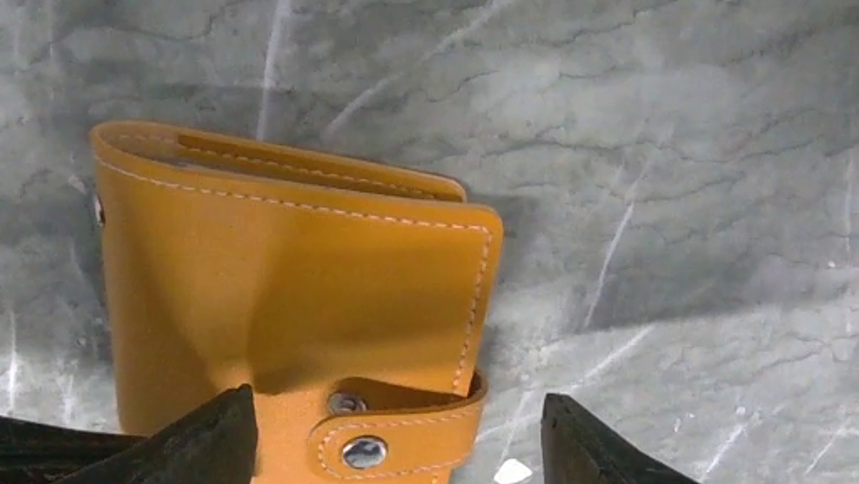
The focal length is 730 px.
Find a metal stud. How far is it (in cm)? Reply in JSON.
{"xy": [364, 453], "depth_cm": 15.6}
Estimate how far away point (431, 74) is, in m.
0.135
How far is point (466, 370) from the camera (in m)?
0.152
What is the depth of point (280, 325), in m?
0.147
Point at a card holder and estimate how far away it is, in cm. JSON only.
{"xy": [303, 260], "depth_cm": 13.9}
